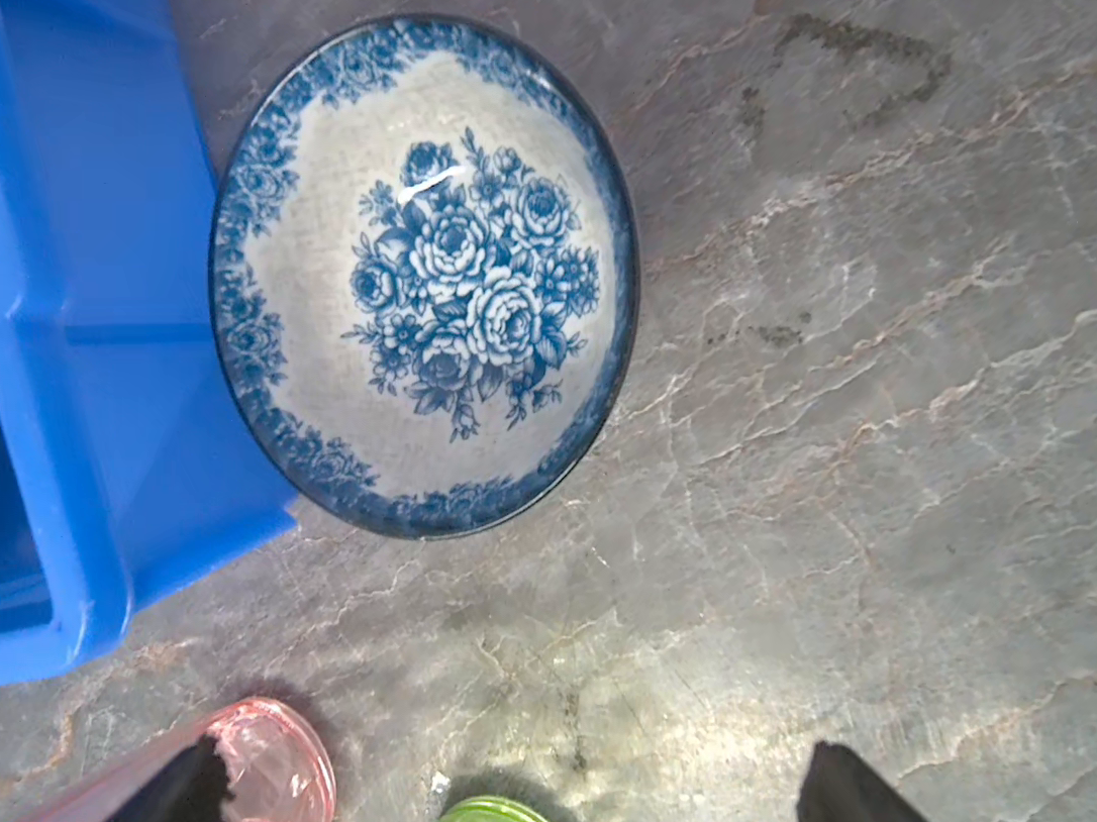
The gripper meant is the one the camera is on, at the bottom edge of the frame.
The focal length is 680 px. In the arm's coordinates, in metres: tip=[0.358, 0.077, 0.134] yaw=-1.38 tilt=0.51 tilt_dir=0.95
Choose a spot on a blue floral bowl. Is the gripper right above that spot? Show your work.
Blue floral bowl: at (424, 276)
Going straight down, the gripper lands at: (650, 532)
Offset right in the image ≈ -0.069 m
Offset up in the image ≈ 0.073 m
Image right, in the arm's axes = (cos(yaw), sin(yaw)) = (cos(-1.38), sin(-1.38)) = (0.190, -0.982)
Image up, in the arm's axes = (-sin(yaw), cos(yaw)) = (0.982, 0.190)
Move = offset right · image right + offset up · image up = -0.069 · (0.190, -0.982) + 0.073 · (0.982, 0.190) = (0.059, 0.082) m
Target = tip + move = (0.358, 0.077) + (0.059, 0.082) = (0.417, 0.159) m
Length of the move = √(0.059² + 0.082²) = 0.101 m
Lined up (within 0.02 m)? 0.101 ≥ 0.02, so no
